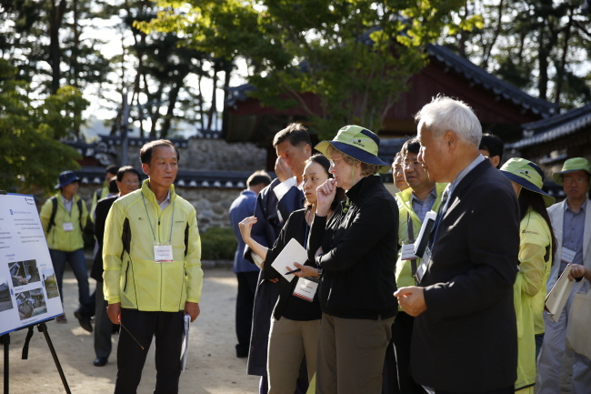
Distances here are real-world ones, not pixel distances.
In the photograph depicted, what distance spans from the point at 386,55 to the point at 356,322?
9191 millimetres

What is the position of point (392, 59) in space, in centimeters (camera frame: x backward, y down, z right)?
(-1138, -268, 189)

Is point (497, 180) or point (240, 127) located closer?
point (497, 180)

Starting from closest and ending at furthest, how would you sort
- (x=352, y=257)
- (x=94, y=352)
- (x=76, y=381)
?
1. (x=352, y=257)
2. (x=76, y=381)
3. (x=94, y=352)

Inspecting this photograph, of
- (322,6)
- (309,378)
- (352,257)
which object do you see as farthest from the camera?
(322,6)

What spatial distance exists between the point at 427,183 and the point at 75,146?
21.2m

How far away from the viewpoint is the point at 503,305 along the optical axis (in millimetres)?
2260

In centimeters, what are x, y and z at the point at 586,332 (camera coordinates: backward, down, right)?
(-398, 93, 199)

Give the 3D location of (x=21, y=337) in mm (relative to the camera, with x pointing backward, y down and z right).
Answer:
(-6922, 1666, -3261)

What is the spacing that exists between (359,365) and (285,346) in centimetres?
68

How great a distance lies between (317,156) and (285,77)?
7.64 metres

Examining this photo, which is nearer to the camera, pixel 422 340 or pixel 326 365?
pixel 422 340

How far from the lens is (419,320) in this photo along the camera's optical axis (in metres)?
2.34

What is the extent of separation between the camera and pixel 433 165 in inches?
93.1

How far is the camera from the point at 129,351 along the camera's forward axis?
12.1 feet

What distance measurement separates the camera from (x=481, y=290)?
2113 millimetres

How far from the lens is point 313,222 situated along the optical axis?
3.28m

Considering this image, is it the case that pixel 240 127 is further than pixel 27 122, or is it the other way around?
pixel 240 127

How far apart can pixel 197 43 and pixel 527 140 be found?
8.15 m

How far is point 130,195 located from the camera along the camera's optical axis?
3.89 m

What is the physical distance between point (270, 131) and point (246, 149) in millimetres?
8635

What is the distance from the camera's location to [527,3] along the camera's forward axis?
2409 centimetres

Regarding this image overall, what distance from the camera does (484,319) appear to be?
7.25 ft
